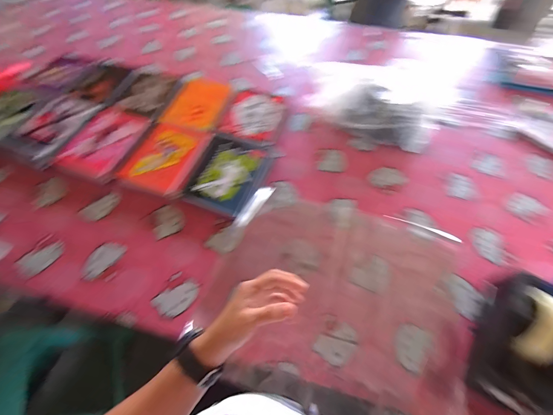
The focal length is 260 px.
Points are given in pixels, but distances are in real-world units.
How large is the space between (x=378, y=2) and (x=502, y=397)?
77.26 inches

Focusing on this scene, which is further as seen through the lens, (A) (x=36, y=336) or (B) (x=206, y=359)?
(A) (x=36, y=336)

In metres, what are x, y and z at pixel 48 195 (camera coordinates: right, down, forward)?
(-0.589, -0.031, 0.671)

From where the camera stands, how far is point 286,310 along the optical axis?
11.89 inches

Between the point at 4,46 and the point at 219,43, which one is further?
the point at 4,46

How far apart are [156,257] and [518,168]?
0.922 metres

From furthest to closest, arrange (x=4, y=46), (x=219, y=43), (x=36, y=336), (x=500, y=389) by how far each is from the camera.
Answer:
1. (x=4, y=46)
2. (x=219, y=43)
3. (x=36, y=336)
4. (x=500, y=389)

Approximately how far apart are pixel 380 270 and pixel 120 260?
0.552 meters

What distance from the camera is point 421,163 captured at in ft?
2.243

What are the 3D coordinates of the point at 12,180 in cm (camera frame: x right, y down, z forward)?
(-69.3, -7.2, 68.4)

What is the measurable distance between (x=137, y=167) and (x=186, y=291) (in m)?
0.343

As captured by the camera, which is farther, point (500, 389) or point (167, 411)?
point (500, 389)

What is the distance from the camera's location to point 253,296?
32.2 centimetres

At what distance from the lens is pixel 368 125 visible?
70.0 centimetres

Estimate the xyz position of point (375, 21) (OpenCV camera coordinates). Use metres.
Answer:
(0.632, -1.189, 1.663)

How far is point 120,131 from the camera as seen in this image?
2.401ft

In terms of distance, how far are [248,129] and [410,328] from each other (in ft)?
1.914

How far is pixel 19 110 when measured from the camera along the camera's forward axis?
755 mm

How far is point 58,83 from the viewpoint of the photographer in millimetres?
853

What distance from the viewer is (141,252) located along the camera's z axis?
0.568m

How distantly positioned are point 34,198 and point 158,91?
437 millimetres

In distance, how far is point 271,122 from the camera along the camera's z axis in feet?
2.374

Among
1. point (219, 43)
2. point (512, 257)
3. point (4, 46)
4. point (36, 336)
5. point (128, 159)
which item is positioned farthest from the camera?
point (4, 46)
